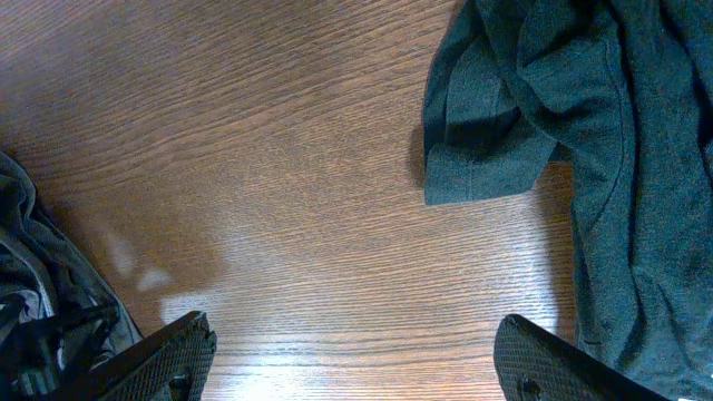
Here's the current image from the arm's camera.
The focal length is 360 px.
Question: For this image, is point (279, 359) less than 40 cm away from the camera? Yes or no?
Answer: yes

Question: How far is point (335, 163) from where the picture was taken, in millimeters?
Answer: 213 mm

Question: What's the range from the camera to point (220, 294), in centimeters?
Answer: 26.7 cm

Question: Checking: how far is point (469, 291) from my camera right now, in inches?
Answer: 8.4 in

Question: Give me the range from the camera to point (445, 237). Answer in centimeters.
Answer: 20.8 cm

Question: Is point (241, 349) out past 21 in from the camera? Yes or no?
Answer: no

